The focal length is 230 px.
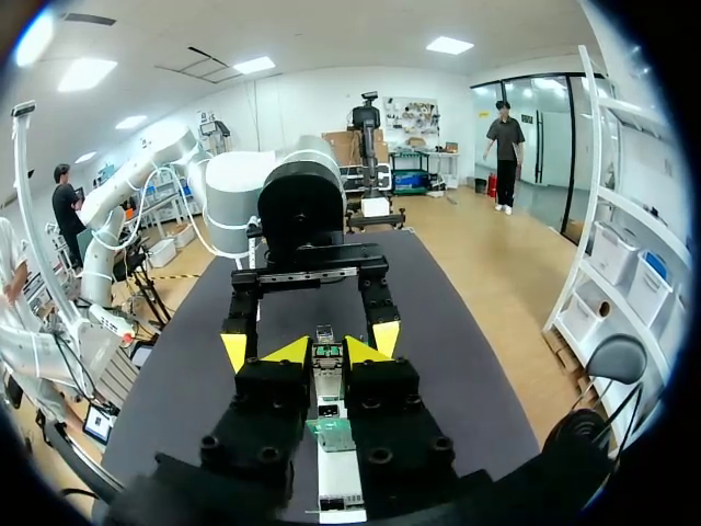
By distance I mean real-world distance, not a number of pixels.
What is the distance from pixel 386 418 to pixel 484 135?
4.886 meters

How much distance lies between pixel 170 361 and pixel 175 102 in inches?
187.67

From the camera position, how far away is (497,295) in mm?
1386

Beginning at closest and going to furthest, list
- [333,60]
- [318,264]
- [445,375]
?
[318,264], [445,375], [333,60]

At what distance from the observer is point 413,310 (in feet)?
1.410

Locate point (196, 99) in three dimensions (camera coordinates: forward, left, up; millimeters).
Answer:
(3015, 2638, 2961)

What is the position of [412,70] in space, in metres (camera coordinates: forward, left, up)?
(2.931, -1.337, 3.259)

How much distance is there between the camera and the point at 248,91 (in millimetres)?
3022

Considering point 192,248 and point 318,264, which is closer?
point 318,264

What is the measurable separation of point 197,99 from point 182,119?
516 millimetres

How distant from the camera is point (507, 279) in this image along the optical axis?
4.939 feet

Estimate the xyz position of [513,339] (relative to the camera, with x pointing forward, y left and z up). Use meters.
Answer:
(1.035, -1.077, -0.508)

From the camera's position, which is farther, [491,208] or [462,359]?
[491,208]

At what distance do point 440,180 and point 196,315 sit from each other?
3.949 meters

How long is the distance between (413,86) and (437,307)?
13.875 ft

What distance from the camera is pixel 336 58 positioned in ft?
8.717

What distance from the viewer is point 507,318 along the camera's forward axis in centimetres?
118.4

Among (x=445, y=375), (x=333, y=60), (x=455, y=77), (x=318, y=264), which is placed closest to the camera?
(x=318, y=264)

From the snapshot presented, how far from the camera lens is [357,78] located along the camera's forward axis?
302.5 centimetres

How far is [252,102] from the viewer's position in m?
3.137

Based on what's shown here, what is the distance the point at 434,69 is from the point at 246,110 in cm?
344.5

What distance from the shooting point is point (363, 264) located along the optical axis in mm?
186
